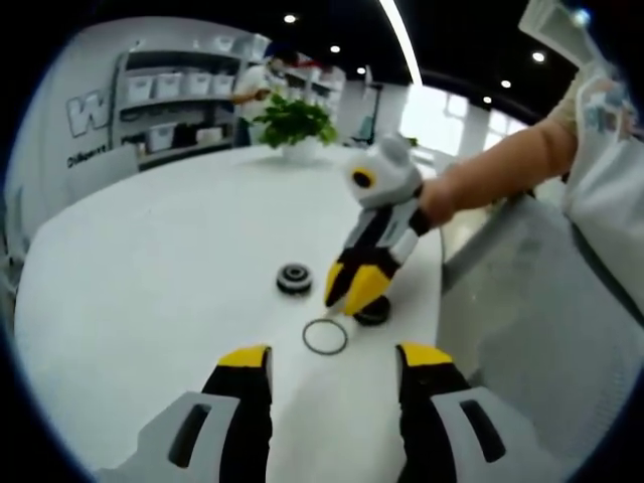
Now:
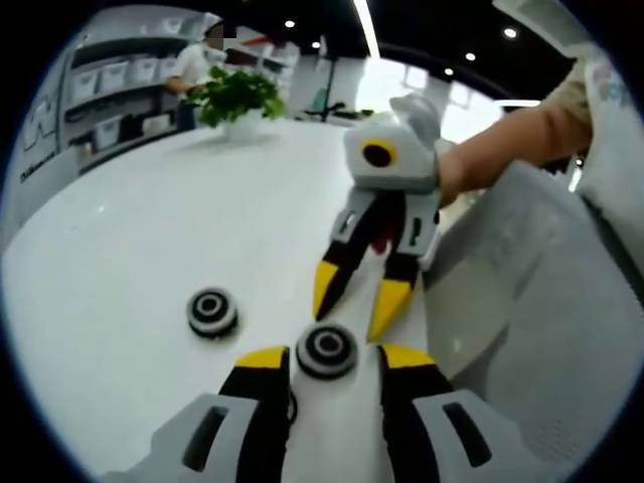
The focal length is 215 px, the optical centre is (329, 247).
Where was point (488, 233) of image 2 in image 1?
[493, 246]
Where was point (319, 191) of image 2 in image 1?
hidden
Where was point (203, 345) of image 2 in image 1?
[284, 300]
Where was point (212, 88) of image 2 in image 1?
[274, 113]
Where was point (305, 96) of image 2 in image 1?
[353, 122]
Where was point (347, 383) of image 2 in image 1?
[381, 332]
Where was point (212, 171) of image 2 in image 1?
[279, 187]
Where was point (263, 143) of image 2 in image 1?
[318, 167]
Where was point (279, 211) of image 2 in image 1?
[337, 224]
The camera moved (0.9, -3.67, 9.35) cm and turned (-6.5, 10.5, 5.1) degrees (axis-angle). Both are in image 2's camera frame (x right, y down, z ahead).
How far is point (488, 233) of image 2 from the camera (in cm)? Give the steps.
Same point in image 1: (493, 246)
Lens distortion: too large to triangulate
Depth by eye ~ 20.0 cm
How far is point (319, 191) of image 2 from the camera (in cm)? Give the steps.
Same point in image 1: hidden, so can't triangulate
Depth by eye ~ 37.9 cm
